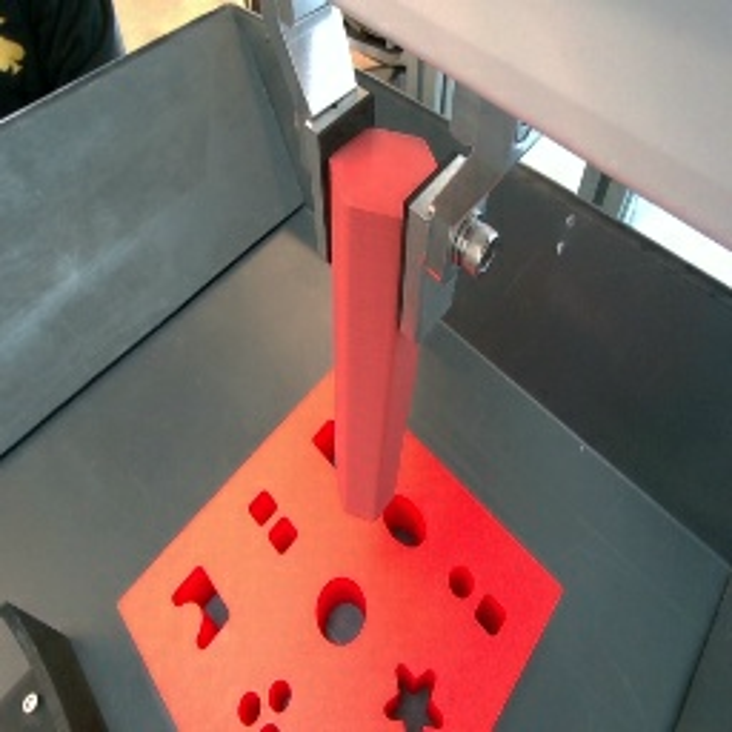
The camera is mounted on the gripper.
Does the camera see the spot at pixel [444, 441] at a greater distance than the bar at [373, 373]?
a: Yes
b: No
a
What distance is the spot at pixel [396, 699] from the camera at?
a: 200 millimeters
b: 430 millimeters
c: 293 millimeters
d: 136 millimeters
c
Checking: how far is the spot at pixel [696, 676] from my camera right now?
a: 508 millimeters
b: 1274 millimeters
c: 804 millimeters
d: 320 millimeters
d
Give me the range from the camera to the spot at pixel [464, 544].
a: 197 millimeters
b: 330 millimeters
b
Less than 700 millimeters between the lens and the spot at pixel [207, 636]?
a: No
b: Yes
b
